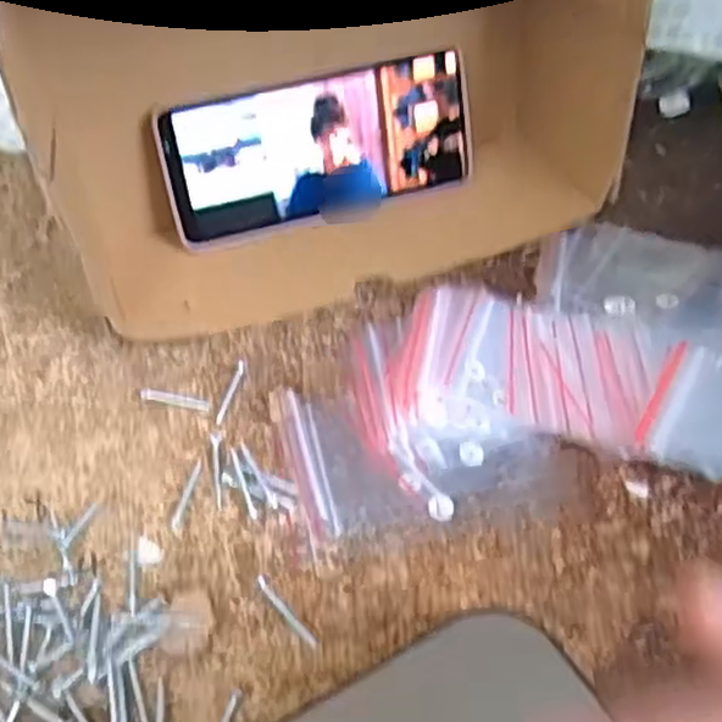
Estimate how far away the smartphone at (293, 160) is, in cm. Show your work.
Edge pixels: (165, 183), (466, 117)
Real span across the view: about 16.4 cm
Span in the image = sqrt((466 - 165)^2 + (183 - 117)^2) = 308 px
Focal length: about 850 px
Depth = focal length * real span / span in the image = 850 * 16.4 / 308 = 45.3 cm
